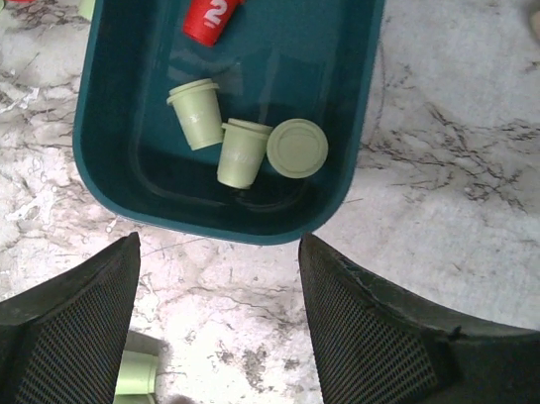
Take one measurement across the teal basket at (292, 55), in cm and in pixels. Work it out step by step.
Physical span ≈ 16.3 cm
Opposite edges: (85, 61), (365, 109)
Span in pixels = √((365 − 85)² + (109 − 61)²) = 284 px
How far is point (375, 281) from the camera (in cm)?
9.7
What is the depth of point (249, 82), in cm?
28.1
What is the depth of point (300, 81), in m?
0.276
